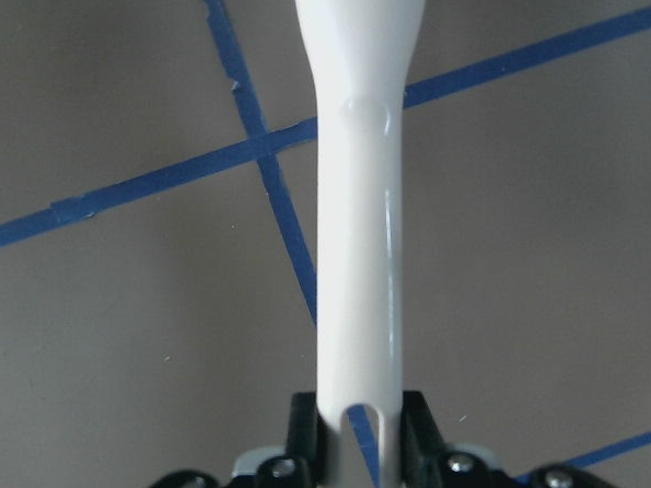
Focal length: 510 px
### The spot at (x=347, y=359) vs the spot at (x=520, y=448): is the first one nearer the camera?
Yes.

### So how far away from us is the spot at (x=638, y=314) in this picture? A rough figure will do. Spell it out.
Twenty-nine centimetres.

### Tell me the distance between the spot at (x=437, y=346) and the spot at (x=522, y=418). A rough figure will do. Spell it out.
Eight centimetres.

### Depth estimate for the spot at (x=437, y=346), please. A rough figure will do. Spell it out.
Twenty-eight centimetres.

